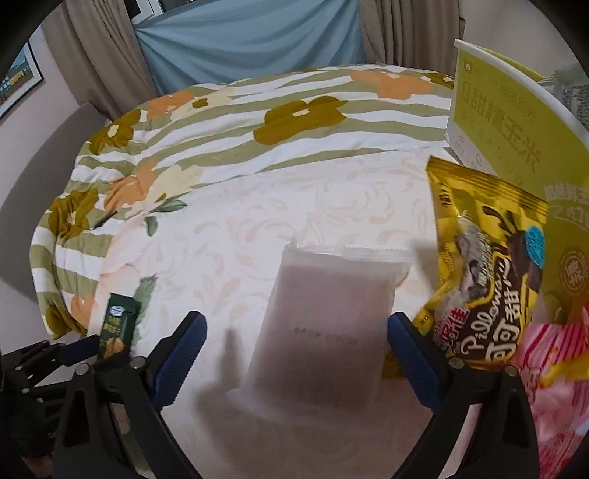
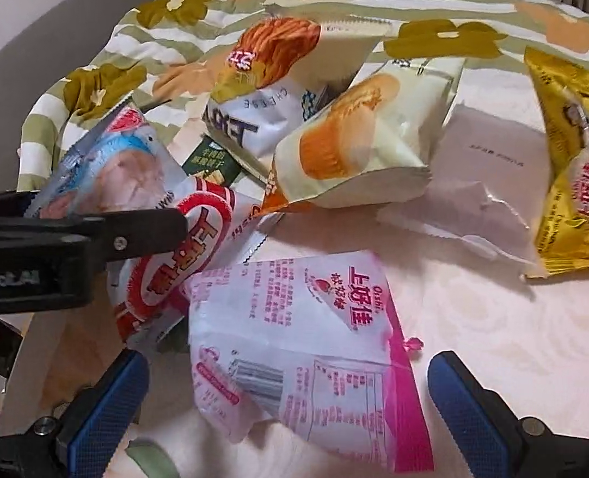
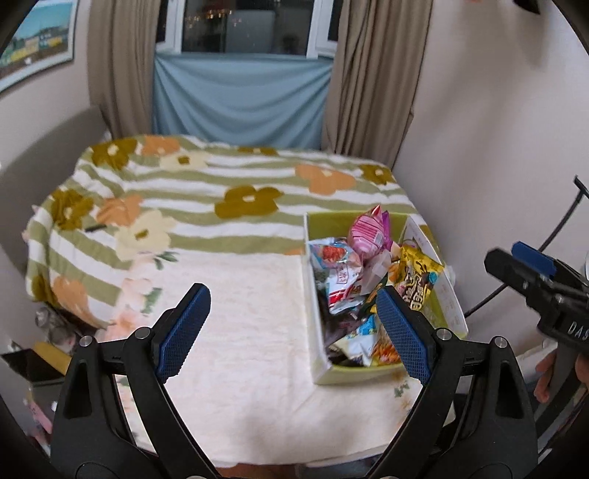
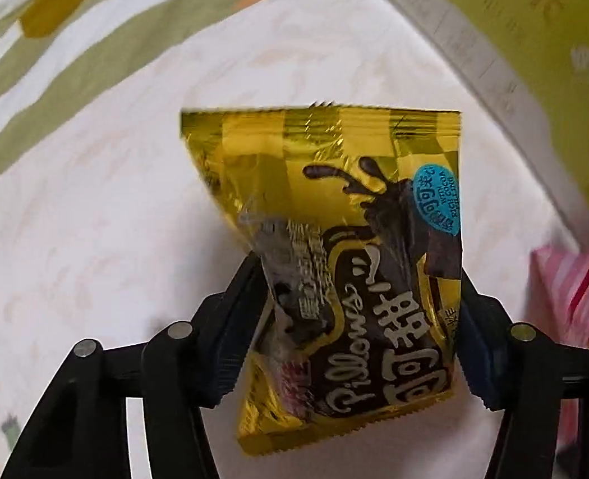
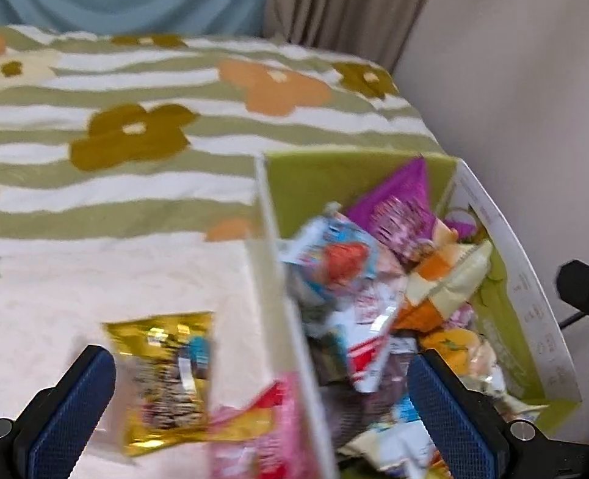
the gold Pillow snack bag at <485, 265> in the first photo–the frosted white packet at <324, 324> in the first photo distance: 3.7 in.
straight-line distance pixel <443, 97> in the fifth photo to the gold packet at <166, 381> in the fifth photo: 51.1 in.
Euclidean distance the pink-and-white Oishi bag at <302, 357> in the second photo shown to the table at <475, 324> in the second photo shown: 3.2 in.
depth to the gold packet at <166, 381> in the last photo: 10.5 in.
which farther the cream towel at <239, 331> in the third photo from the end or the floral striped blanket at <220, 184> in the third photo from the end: The floral striped blanket.
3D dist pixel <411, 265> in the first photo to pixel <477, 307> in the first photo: 2.7 in.
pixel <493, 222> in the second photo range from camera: 5.3 in.
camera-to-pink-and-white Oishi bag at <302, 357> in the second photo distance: 4.3 in.
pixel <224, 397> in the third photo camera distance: 11.4 in.
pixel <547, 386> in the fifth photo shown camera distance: 11.2 in.
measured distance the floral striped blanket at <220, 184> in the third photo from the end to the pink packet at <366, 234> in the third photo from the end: 32.1 in.
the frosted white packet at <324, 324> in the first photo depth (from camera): 5.0 in.
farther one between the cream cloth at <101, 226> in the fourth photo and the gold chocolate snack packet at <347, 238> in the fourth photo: The cream cloth.
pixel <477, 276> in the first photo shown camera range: 2.9 in.
